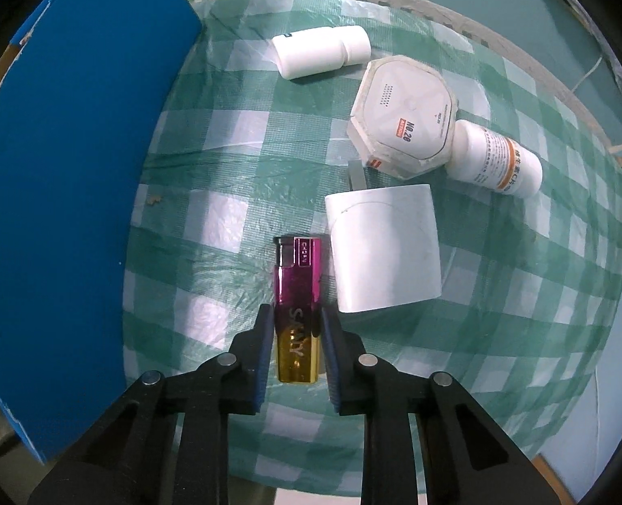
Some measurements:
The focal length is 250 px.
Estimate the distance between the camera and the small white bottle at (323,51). 9.5 cm
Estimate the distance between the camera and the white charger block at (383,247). 9.8 cm
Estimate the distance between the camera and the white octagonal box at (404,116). 9.9 cm
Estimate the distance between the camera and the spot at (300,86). 11.9 cm
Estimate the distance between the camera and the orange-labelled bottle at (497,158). 8.8 cm
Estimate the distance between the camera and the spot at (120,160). 10.4 cm
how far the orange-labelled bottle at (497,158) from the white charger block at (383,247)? 7.4 cm
